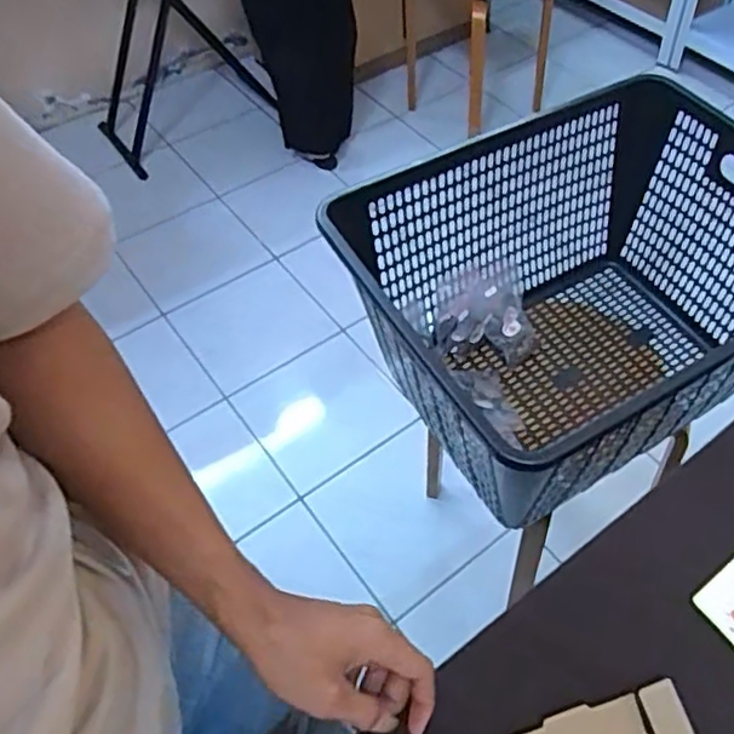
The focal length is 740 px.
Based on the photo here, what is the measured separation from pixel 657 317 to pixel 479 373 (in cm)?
30.9

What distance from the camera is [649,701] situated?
0.507 metres

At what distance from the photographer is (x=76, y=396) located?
456mm

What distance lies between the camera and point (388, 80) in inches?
92.01

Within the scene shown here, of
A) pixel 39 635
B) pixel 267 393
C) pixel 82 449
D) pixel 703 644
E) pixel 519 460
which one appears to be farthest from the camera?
pixel 267 393

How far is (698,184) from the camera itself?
40.17 inches

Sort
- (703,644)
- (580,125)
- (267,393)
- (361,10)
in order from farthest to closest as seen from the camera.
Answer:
(361,10), (267,393), (580,125), (703,644)

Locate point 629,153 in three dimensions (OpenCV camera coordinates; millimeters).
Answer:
(401, -327, 1075)

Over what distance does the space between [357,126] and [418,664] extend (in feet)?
6.808

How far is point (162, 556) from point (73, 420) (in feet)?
0.318

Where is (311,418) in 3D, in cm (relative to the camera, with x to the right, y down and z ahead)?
(-11.1, 10.6, 165.2)

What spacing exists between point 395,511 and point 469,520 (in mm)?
147

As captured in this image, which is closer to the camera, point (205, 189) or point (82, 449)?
point (82, 449)

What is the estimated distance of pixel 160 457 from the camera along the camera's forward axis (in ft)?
1.546

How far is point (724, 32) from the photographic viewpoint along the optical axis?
86.86 inches

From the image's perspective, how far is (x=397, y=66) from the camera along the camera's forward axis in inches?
92.73

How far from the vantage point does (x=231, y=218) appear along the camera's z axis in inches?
81.81

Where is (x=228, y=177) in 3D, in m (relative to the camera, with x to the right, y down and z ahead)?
(-0.400, -0.568, 2.226)

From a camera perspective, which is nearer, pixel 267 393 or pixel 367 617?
pixel 367 617

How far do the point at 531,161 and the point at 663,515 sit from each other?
57.3cm

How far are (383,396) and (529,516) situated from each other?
2.397ft

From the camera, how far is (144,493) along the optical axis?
47.0cm

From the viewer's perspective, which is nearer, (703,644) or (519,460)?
(703,644)
